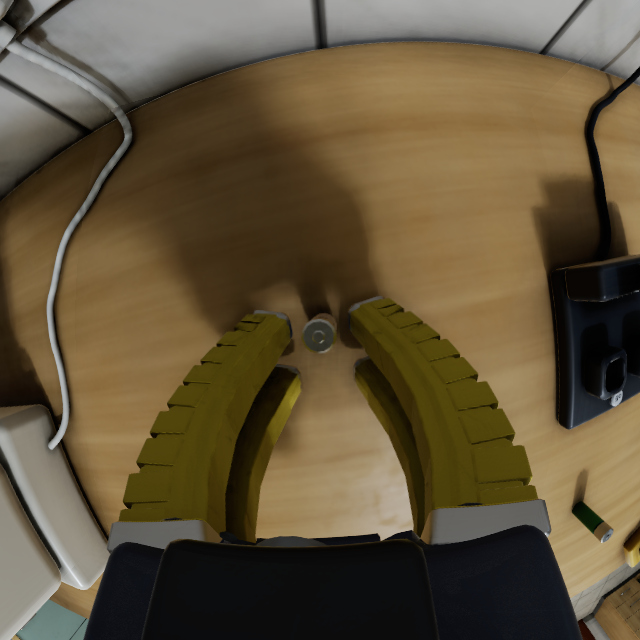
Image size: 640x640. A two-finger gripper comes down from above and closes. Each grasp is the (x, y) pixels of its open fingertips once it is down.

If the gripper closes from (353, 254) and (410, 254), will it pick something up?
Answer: No

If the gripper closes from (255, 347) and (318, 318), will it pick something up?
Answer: No

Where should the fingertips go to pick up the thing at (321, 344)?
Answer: [[288, 314], [354, 345]]

